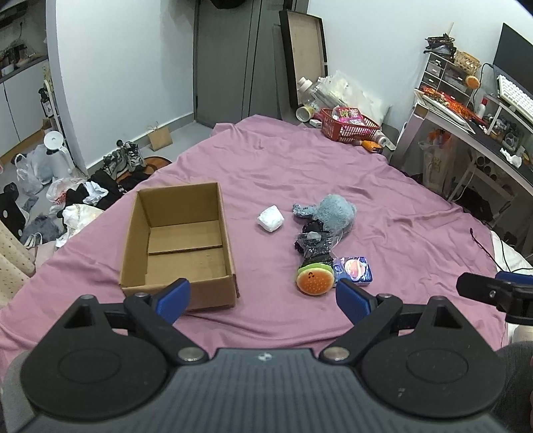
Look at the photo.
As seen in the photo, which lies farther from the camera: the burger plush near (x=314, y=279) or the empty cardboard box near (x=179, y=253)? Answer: empty cardboard box
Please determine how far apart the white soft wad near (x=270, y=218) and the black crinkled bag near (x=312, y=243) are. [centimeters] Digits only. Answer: 9.8
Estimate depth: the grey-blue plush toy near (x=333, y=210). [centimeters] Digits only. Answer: 42.5
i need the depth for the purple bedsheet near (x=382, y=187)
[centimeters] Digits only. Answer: 58.6
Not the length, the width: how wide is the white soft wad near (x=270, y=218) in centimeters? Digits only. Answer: 4.6
